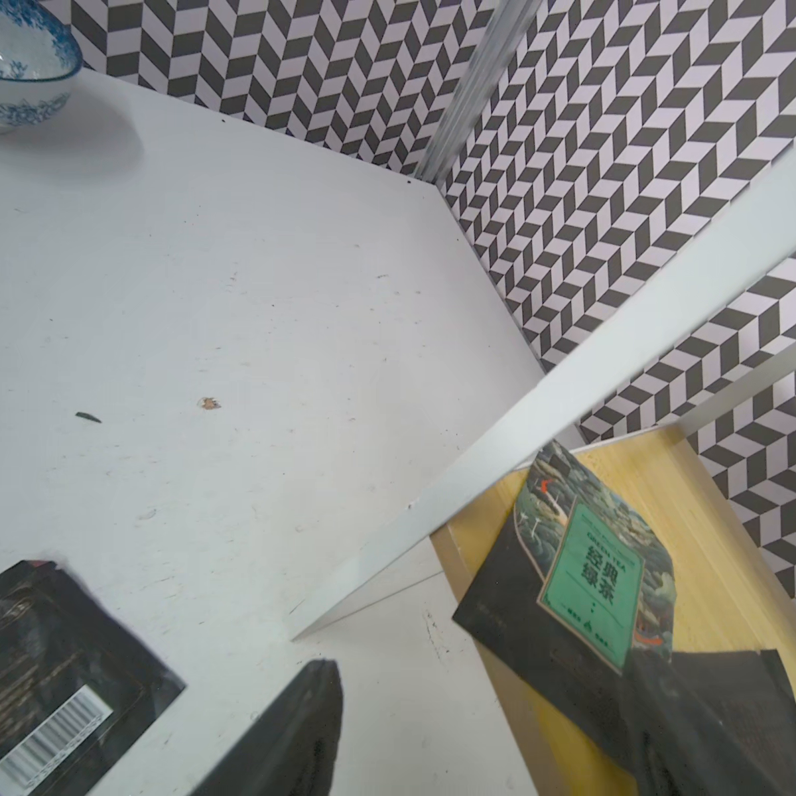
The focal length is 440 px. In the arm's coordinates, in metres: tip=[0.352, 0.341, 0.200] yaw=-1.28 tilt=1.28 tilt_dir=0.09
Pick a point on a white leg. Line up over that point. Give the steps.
White leg: at (680, 276)
Where the gripper would land: (237, 774)
Gap right in the picture ≈ 0.000 m
Gap up in the picture ≈ 0.045 m
Picture right, in the arm's axes = (cos(yaw), sin(yaw)) = (cos(-1.28), sin(-1.28)) = (0.287, -0.958)
Picture up, in the arm's axes = (-sin(yaw), cos(yaw)) = (0.958, 0.287)
Move = gap right · picture right + gap up · picture up = 0.000 · (0.287, -0.958) + 0.045 · (0.958, 0.287) = (0.043, 0.013) m
Target = tip + move = (0.352, 0.341) + (0.043, 0.013) = (0.395, 0.354) m
Length of the move = √(0.043² + 0.013²) = 0.045 m
Lined up before the move (within 0.02 m)? 0.045 ≥ 0.02, so no
